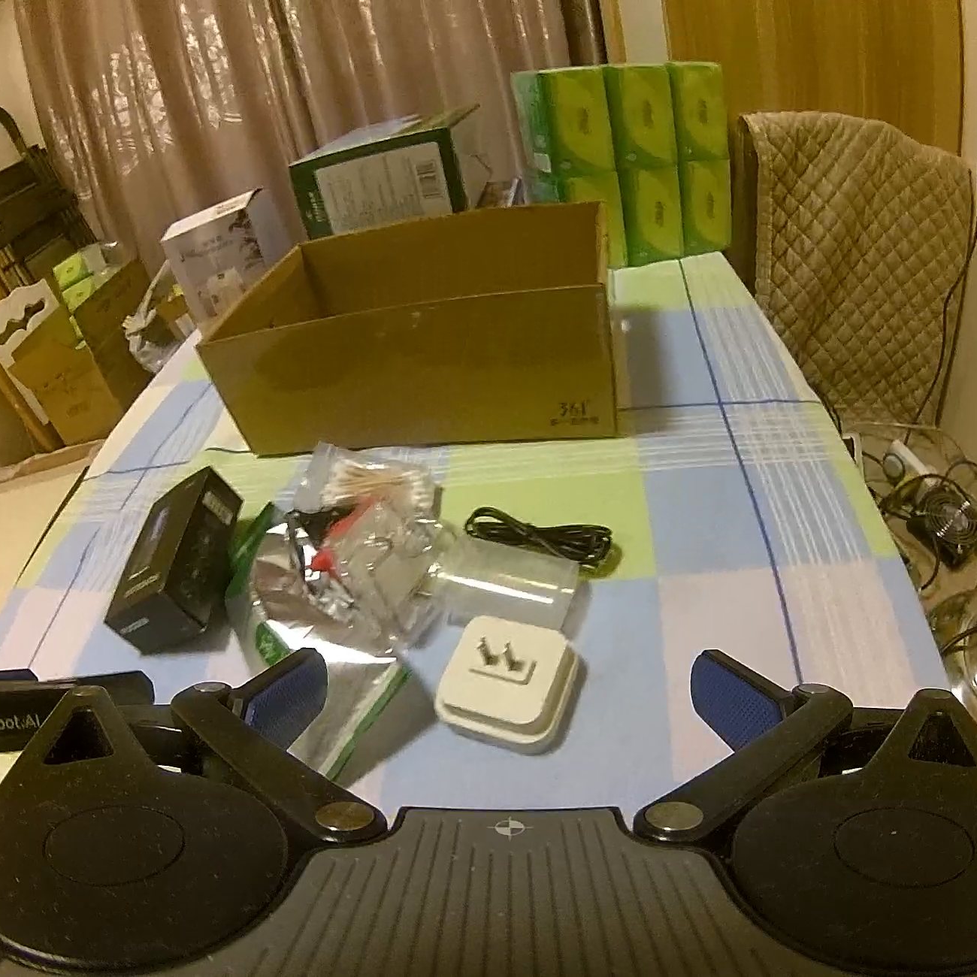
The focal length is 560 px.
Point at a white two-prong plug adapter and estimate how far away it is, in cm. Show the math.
Pixel: (508, 680)
Edge pixels: (449, 661), (567, 701)
Apparent span = √((567 − 449)² + (701 − 661)²) = 125 px
Real span ≈ 6.3 cm
Depth = focal length × real span / apparent span = 560 × 6.3 / 125 = 28.2 cm
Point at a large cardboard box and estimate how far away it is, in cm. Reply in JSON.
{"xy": [462, 327], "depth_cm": 36.8}
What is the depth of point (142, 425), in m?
0.593
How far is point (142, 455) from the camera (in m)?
0.545
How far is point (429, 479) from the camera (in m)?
0.408
